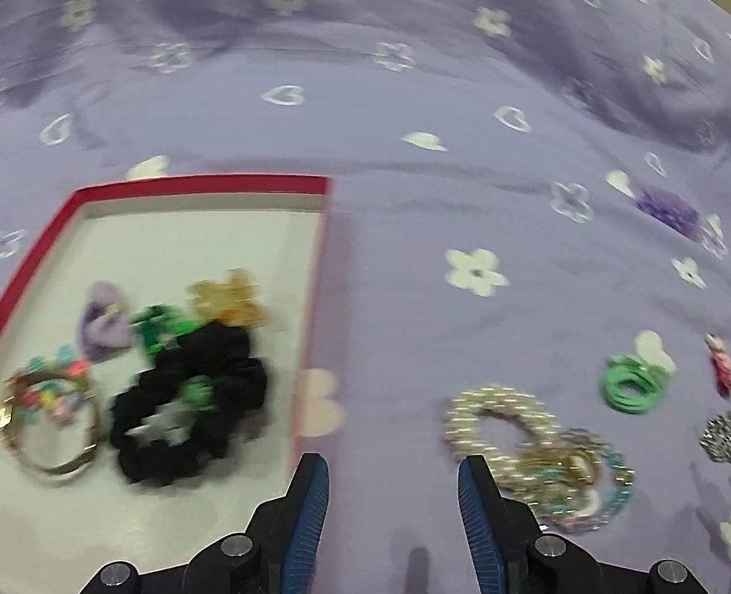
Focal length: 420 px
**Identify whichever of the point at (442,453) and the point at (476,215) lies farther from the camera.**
the point at (476,215)

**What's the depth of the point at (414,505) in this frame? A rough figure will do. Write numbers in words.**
seventeen centimetres

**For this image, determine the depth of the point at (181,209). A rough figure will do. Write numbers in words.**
thirty centimetres

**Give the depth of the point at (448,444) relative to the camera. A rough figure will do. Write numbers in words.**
nineteen centimetres

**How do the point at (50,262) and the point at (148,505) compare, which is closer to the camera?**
the point at (148,505)

